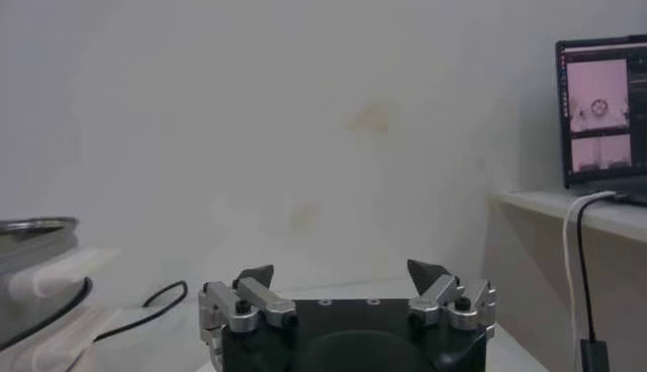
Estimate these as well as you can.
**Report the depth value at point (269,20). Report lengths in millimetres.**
589 millimetres or so.

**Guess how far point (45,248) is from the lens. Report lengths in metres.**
Point (45,248) sits about 0.295 metres away.

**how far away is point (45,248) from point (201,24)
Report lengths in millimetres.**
It's about 450 millimetres.

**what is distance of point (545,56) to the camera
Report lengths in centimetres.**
63.6 centimetres, roughly.

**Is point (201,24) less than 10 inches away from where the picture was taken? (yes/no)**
no

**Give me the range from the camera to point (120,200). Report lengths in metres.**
Point (120,200) sits about 0.618 metres away.

